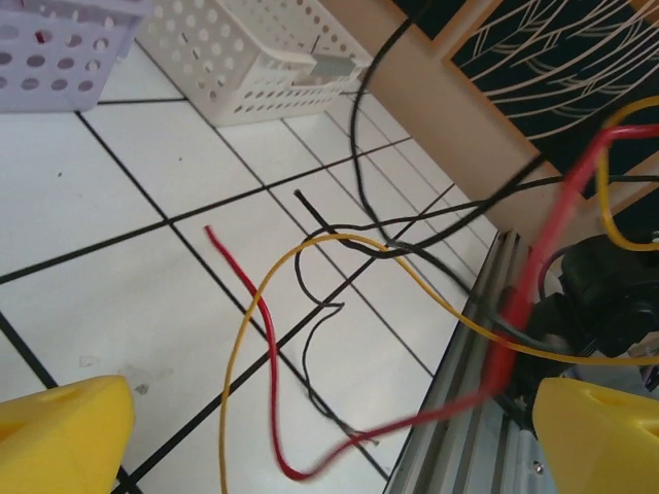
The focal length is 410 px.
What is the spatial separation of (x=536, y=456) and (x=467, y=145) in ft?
1.614

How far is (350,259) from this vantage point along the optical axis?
339mm

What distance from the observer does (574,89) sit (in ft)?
1.924

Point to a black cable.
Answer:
(309,298)

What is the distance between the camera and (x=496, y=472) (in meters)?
0.292

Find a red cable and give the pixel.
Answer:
(272, 340)

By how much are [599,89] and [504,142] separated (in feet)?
0.463

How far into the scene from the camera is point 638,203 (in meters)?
0.594

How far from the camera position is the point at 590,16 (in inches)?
21.74

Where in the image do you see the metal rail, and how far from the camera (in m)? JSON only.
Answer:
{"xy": [463, 413], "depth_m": 0.308}

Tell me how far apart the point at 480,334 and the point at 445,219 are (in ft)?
0.580

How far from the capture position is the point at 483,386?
13.55 inches

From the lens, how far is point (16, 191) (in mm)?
199

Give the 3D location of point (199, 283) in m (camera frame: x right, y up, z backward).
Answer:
(-0.073, -0.020, -0.233)

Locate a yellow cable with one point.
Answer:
(235, 350)

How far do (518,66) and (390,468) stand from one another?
604mm

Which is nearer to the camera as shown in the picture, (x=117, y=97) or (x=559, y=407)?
(x=559, y=407)

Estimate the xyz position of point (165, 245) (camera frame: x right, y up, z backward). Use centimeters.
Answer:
(-9.3, 0.2, -23.4)

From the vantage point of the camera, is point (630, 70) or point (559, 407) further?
point (630, 70)

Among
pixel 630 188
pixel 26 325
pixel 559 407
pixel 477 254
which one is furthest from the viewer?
pixel 630 188

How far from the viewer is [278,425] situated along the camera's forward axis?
20.9 cm
